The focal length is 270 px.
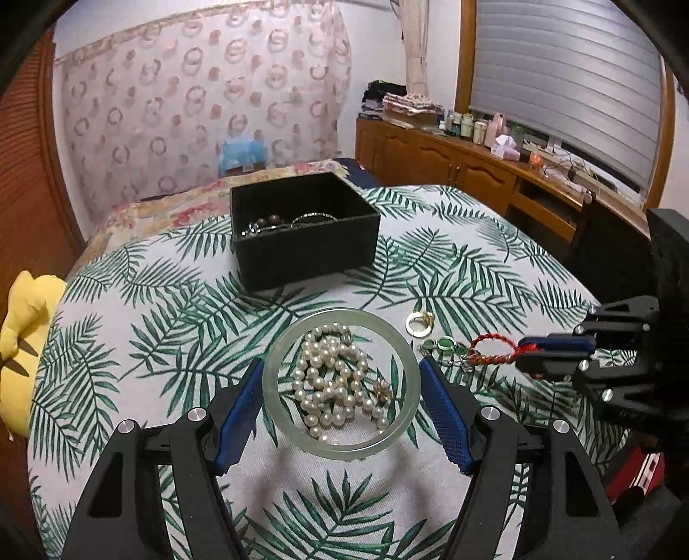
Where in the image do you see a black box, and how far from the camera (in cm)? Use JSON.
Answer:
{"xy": [301, 241], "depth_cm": 21.0}

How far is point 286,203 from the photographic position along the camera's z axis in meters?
0.303

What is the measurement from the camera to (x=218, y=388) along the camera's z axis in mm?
160

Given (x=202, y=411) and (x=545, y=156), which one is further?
(x=545, y=156)

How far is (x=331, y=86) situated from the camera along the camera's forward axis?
5.327 ft

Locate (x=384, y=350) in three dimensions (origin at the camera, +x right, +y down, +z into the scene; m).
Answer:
(0.029, 0.042, 0.192)

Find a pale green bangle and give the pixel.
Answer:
(275, 374)

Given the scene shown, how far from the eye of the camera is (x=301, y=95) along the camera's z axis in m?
1.603

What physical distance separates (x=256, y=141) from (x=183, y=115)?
0.634 metres

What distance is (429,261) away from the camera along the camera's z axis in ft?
0.898

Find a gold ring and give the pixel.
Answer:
[420, 322]

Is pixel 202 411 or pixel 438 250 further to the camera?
pixel 438 250

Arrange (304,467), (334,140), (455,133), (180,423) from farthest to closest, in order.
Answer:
(334,140)
(455,133)
(304,467)
(180,423)

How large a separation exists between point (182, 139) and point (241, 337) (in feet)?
6.605

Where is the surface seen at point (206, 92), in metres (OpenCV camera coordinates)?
(-0.984, -1.428, 1.284)

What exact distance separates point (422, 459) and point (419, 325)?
0.355 feet

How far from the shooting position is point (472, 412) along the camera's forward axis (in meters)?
0.076

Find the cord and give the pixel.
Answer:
[495,349]

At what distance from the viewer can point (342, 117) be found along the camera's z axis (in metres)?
1.881

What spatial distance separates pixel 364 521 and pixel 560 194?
1264 mm

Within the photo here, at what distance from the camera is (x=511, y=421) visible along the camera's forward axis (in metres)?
0.065
